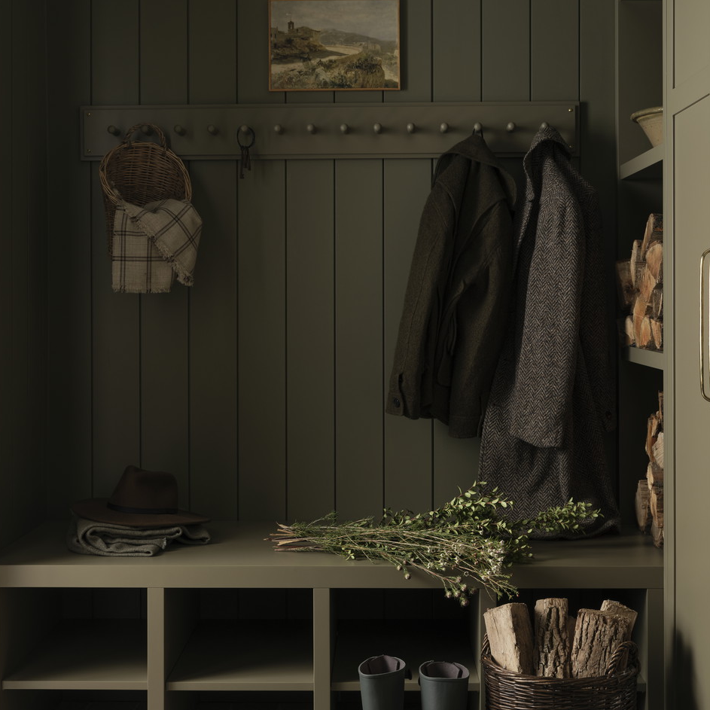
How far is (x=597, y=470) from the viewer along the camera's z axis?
7.92 feet

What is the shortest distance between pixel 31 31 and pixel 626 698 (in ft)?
7.79

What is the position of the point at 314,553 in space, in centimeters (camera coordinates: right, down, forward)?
(-11, 52, 223)

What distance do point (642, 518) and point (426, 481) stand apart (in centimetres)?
64

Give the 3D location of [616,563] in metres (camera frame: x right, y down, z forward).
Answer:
(0.65, 0.52, 2.12)

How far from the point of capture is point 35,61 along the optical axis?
253 centimetres

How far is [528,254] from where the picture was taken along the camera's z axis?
2.41 m

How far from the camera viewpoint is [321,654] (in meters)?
2.10

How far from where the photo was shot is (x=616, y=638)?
1.88m

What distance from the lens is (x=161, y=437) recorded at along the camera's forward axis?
8.67 ft

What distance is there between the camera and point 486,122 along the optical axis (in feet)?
8.38

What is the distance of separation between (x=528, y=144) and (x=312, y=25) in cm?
73

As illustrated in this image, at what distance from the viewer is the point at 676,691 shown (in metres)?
2.03

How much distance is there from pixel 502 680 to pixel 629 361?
1052mm

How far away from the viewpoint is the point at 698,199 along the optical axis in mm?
1828

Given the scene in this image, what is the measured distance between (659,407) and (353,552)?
3.07 ft

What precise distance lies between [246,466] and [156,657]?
2.22ft

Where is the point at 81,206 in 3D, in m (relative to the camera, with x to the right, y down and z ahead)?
(-0.83, -0.45, 2.64)
